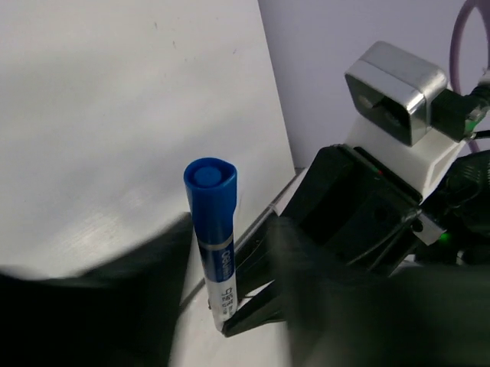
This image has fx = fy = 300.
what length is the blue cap About 0.034 meters
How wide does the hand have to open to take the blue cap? About 0.018 meters
